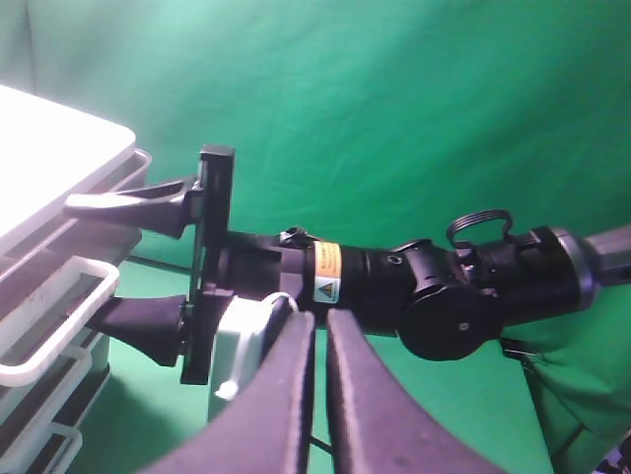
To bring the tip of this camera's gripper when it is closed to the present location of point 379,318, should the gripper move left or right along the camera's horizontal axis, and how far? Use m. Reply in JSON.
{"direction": "right", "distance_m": 0.038}

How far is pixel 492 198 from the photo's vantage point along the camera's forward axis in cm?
61.3

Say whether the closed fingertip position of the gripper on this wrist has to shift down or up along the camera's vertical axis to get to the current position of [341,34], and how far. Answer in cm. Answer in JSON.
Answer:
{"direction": "up", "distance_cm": 23.3}

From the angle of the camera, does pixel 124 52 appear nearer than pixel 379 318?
No

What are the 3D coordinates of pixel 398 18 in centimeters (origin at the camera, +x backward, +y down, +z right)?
(-51.4, -21.3, 8.8)

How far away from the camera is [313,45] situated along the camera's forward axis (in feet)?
1.760

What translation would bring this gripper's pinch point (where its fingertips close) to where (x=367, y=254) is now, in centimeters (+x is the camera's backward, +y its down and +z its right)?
(-19.3, -1.0, 3.1)

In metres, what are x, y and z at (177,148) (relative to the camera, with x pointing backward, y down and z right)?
(-0.612, -0.091, -0.173)

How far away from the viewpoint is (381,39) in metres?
0.526

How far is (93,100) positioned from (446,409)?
23.26 inches

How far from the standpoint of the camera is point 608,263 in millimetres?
315

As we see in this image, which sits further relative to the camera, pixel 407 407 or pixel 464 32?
pixel 464 32

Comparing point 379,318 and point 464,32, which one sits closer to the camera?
point 379,318

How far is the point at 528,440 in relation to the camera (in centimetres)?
62.6

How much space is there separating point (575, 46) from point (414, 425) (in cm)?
55.8

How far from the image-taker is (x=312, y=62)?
54.4 cm

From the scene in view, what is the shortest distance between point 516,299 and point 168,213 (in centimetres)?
22.5

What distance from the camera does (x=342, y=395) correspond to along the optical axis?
81 millimetres

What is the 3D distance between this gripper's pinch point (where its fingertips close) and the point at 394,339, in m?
0.629

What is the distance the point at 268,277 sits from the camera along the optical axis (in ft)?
0.977

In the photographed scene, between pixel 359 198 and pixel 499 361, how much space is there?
0.349m

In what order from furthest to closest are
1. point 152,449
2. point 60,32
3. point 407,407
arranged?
point 60,32 > point 152,449 > point 407,407

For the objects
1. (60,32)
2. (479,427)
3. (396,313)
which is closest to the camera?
(396,313)

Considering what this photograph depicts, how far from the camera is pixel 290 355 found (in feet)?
0.304

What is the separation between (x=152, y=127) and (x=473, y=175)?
15.78 inches

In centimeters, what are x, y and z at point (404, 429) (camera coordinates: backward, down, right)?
(-7.1, 3.0, 1.3)
